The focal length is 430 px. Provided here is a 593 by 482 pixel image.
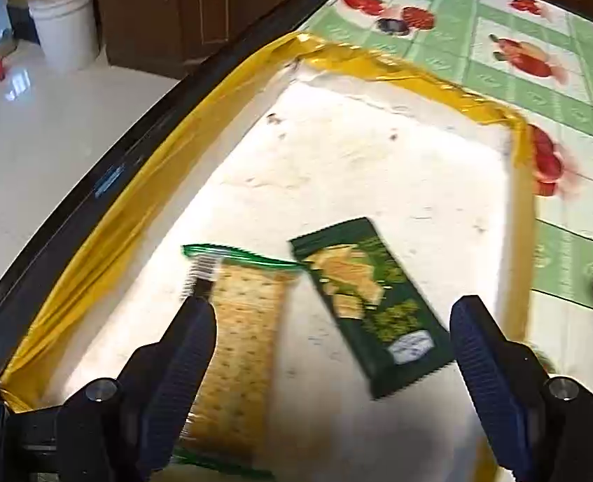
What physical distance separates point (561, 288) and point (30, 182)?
1485 millimetres

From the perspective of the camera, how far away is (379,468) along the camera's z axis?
0.548ft

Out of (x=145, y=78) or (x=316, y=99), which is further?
(x=145, y=78)

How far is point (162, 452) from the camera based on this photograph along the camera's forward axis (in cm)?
7.6

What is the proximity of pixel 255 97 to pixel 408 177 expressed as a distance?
0.114m

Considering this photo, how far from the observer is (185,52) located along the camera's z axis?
4.882 ft

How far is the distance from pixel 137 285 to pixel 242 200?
8.0cm

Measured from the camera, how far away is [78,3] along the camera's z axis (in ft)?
4.602

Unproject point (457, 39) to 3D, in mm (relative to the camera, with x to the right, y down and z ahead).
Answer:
(173, -215, 406)

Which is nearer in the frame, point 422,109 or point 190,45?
point 422,109

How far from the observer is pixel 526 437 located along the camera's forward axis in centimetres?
6.5

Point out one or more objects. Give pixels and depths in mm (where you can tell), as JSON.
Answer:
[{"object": "clear cracker pack", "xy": [240, 340]}, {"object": "dark green biscuit packet", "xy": [370, 305], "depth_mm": 206}]

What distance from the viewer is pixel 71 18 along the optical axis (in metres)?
1.433

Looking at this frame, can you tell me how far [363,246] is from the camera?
0.748 ft

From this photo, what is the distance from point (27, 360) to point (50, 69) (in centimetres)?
197.9

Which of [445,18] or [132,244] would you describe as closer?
[132,244]

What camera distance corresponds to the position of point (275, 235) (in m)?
0.239

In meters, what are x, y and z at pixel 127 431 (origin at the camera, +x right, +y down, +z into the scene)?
(-0.032, 0.036, 0.071)
